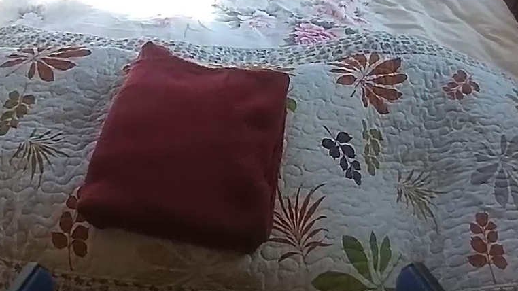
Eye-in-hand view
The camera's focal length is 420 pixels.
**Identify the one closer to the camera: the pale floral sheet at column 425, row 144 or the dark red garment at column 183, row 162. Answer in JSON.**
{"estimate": "dark red garment"}

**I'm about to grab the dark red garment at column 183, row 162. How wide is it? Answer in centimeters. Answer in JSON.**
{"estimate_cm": 22.5}

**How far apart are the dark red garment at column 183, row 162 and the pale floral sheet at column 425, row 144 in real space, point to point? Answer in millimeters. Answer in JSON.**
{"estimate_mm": 437}

